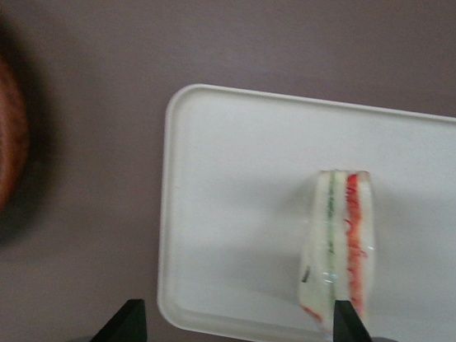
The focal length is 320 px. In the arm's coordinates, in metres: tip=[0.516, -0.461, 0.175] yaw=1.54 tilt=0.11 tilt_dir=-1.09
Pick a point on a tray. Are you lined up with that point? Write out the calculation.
Tray: at (230, 164)
Going straight down, the gripper lands at: (269, 216)
Offset right in the image: about -0.039 m
Offset up in the image: about 0.054 m
Image right, in the arm's axes = (cos(yaw), sin(yaw)) = (cos(1.54), sin(1.54)) = (0.031, 1.000)
Image up, in the arm's axes = (-sin(yaw), cos(yaw)) = (-1.000, 0.031)
Move = offset right * image right + offset up * image up = -0.039 * (0.031, 1.000) + 0.054 * (-1.000, 0.031) = (-0.055, -0.037) m
Target = tip + move = (0.516, -0.461) + (-0.055, -0.037) = (0.461, -0.498) m
Length of the move = sqrt((-0.055)^2 + (-0.037)^2) = 0.066 m
Lined up (within 0.02 m)? 0.066 >= 0.02, so no
